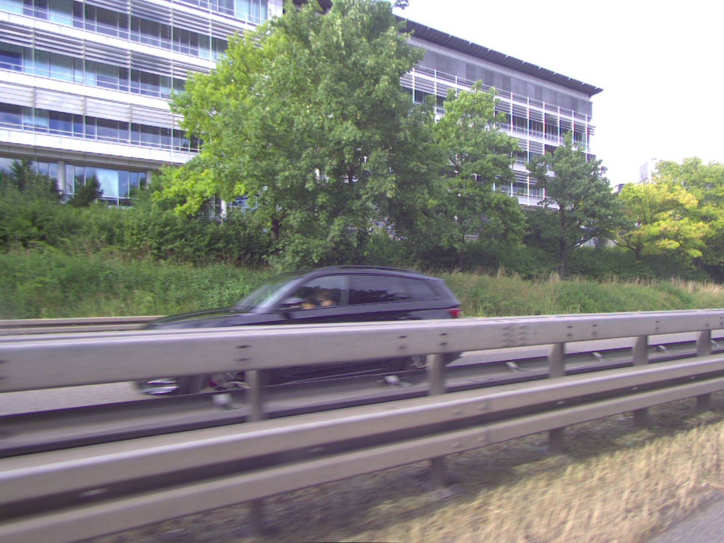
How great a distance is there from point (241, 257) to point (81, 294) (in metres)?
9.16

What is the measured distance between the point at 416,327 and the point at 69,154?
32.7 metres

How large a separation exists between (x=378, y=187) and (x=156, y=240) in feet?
37.2

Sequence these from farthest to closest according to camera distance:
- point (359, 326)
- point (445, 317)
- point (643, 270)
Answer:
point (643, 270) → point (445, 317) → point (359, 326)

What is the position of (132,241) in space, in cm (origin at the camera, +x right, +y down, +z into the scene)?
(-1011, -127, 1944)

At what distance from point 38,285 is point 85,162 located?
1976cm

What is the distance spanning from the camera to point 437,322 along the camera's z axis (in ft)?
9.62

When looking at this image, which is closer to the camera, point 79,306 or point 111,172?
point 79,306

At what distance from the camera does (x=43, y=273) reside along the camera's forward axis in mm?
13381

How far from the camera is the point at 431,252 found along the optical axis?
3001 centimetres

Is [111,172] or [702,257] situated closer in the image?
[111,172]

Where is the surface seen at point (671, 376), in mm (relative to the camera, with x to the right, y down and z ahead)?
(2891, 941, 4219)

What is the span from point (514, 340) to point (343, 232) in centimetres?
1231

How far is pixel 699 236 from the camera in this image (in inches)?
1710

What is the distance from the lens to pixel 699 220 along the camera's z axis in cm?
4278

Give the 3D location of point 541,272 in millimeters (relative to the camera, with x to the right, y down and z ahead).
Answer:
(13002, 60, 32595)

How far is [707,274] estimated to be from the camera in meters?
45.1

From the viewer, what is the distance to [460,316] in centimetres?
352

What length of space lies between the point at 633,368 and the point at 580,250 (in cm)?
3899

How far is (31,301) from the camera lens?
7.33 meters

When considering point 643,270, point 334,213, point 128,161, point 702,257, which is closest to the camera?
point 334,213

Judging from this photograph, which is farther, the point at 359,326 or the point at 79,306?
the point at 79,306

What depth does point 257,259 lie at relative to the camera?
23.1 meters
